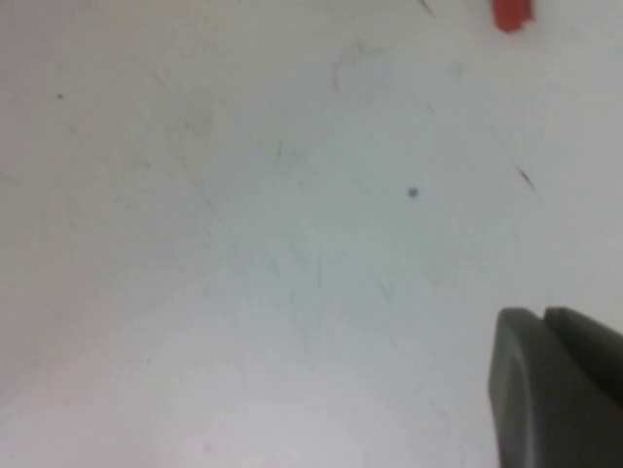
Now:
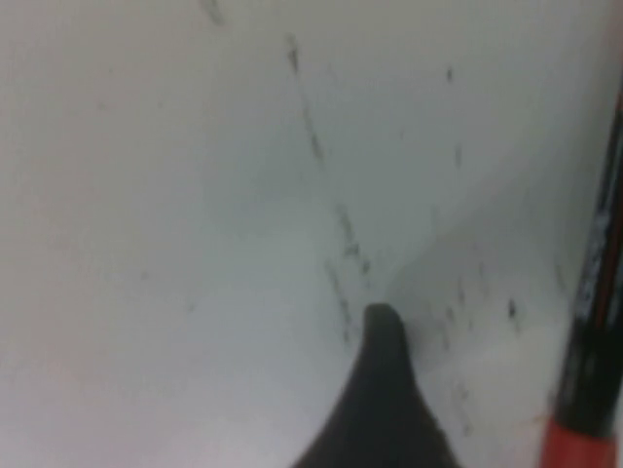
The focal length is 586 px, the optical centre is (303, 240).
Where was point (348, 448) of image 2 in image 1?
on the gripper
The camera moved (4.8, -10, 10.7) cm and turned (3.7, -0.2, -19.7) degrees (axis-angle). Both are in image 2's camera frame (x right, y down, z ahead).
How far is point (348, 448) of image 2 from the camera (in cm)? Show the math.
Match in image 1: it moves with the camera, so can't triangulate
Depth ~ 6.5 cm
